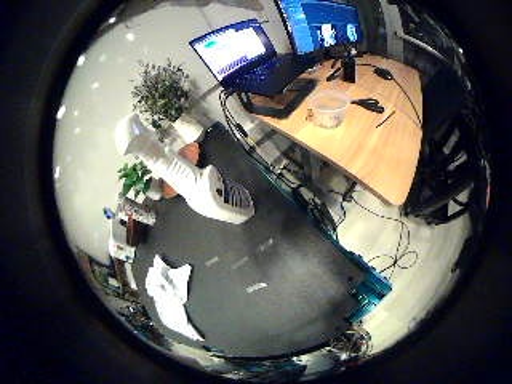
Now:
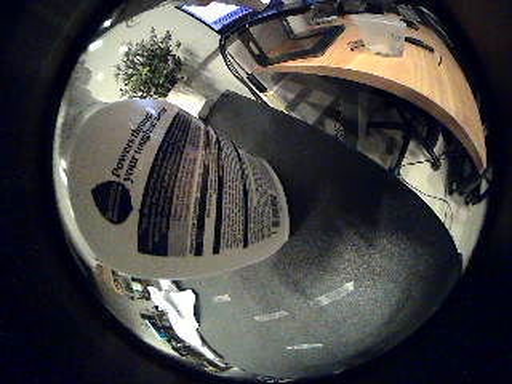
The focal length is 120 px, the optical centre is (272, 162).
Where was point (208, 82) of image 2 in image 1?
[205, 111]
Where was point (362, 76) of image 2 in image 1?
[302, 143]
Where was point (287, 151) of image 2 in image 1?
[252, 184]
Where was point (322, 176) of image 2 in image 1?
[264, 197]
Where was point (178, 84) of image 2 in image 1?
[184, 113]
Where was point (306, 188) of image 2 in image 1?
[257, 201]
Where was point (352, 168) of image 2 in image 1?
[275, 196]
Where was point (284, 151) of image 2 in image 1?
[251, 184]
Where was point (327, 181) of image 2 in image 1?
[265, 199]
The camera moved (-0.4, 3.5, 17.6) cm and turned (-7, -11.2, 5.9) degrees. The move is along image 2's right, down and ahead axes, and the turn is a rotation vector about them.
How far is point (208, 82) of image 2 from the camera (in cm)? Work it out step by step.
In image 1: (205, 111)
Lens distortion: too large to triangulate
Depth ~ 41.9 cm
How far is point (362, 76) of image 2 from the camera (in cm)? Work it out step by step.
In image 1: (302, 143)
Lens distortion: too large to triangulate
Depth ~ 13.9 cm
